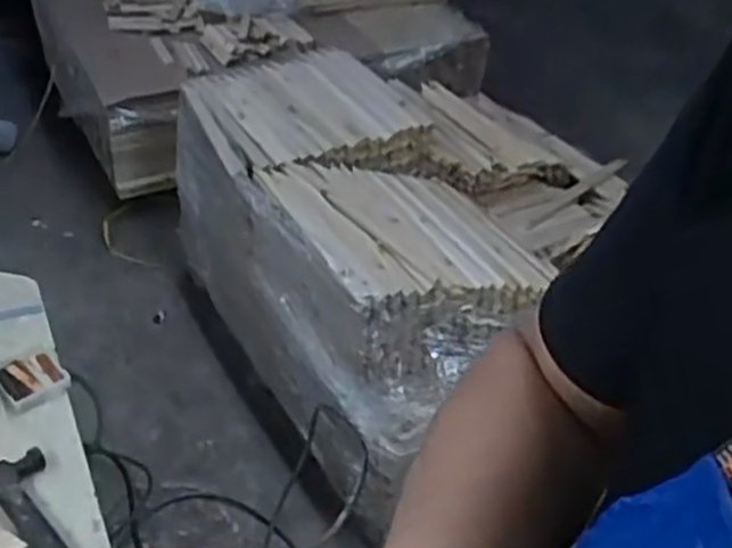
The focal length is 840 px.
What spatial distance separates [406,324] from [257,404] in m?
0.594

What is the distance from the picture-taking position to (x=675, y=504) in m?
0.271

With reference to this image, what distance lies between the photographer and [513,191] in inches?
73.44

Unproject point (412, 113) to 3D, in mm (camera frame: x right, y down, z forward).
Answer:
(98, -356, 1892)

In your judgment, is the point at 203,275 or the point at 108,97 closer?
the point at 203,275

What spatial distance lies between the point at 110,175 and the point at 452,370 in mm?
1292

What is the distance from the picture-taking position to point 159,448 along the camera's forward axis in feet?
5.406

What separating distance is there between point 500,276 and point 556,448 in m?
1.051

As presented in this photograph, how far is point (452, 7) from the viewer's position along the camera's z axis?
2410 mm

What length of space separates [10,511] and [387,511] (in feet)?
2.518

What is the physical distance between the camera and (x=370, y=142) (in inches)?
64.99

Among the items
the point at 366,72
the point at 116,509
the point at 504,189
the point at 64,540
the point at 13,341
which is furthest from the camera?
the point at 366,72

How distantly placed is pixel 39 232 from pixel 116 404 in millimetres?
647

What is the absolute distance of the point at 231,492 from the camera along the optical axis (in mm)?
1595

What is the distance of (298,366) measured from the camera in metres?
1.504

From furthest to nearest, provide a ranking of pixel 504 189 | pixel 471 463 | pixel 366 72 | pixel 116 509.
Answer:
pixel 366 72
pixel 504 189
pixel 116 509
pixel 471 463

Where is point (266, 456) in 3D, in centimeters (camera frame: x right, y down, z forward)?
(-19.3, 35.6, 161.6)

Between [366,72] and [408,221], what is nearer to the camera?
[408,221]

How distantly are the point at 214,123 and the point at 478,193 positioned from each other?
0.578 metres

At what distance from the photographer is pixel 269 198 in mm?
1458

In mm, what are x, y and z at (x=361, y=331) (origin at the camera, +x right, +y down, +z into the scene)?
(-9, 90, 1319)

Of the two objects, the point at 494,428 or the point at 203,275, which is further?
the point at 203,275

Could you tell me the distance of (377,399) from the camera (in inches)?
53.83
